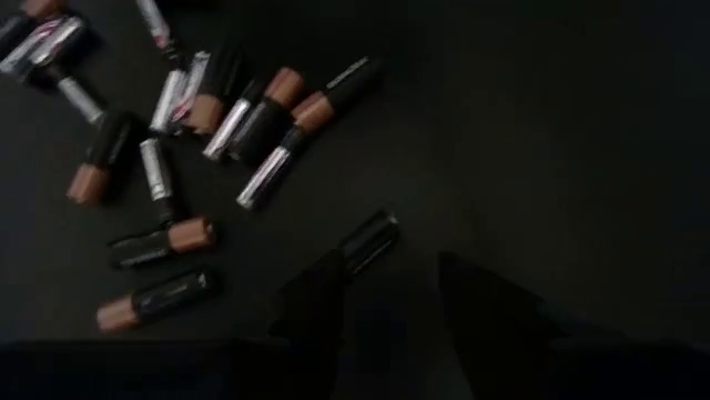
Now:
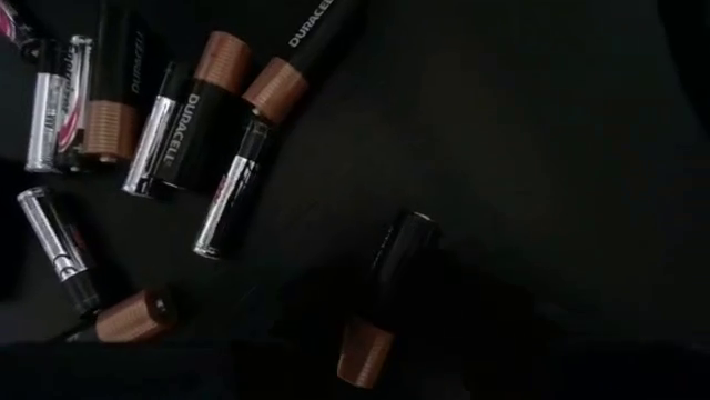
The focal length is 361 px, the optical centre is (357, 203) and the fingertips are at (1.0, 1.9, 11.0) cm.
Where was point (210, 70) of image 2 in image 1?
[274, 91]
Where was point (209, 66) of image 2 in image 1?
[274, 88]
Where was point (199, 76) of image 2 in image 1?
[266, 94]
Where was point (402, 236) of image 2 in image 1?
[371, 228]
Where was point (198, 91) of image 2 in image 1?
[264, 102]
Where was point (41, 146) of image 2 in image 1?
[162, 115]
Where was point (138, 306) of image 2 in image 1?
[196, 225]
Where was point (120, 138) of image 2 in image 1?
[210, 120]
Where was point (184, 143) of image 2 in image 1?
[249, 132]
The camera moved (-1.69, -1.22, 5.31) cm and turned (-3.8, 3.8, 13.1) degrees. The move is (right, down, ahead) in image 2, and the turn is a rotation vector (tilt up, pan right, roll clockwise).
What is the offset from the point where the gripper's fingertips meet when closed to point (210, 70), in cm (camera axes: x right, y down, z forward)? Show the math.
Match in image 1: (274, 91)
Lens distortion: small
Without the rotation = (274, 91) rotated by (3.8, -3.8, -13.1) degrees = (219, 87)
Disparity in y = 87 - 70 = 17 px
Pixels from centre = 87 - 203 = -116 px
Depth = (focal length * move down - pixels from centre * move ahead) / disparity = (361 * (-1.22) - (-116) * 5.31) / 17 = (-440.42 - (-615.96)) / 17 = 175.54 / 17 = 10.3 cm
Right of the camera = (x - centre x) * depth / focal length = (210 - 357) * 10.3 / 361 = -4.2 cm
Down from the camera = (y - centre y) * depth / focal length = (70 - 203) * 10.3 / 361 = -3.8 cm
Offset = (right, down, depth) - fingertips = (-4.2, -3.8, 10.3) - (1.0, 1.9, 11.0) = (-5.2, -5.7, -0.7) cm
Between the fingers? no
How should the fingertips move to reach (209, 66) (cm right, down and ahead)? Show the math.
Match in image 1: (274, 88)
Lens distortion: small
Without the rotation = (274, 88) rotated by (3.8, -3.8, -13.1) degrees = (218, 84)
Disparity in y = 84 - 66 = 18 px
Pixels from centre = 84 - 203 = -119 px
Depth = (focal length * move down - pixels from centre * move ahead) / disparity = (361 * (-1.22) - (-119) * 5.31) / 18 = (-440.42 - (-631.89)) / 18 = 191.47 / 18 = 10.6 cm
Right of the camera = (x - centre x) * depth / focal length = (209 - 357) * 10.6 / 361 = -4.3 cm
Down from the camera = (y - centre y) * depth / focal length = (66 - 203) * 10.6 / 361 = -4.0 cm
Offset = (right, down, depth) - fingertips = (-4.3, -4.0, 10.6) - (1.0, 1.9, 11.0) = (-5.3, -5.9, -0.4) cm
Between the fingers? no
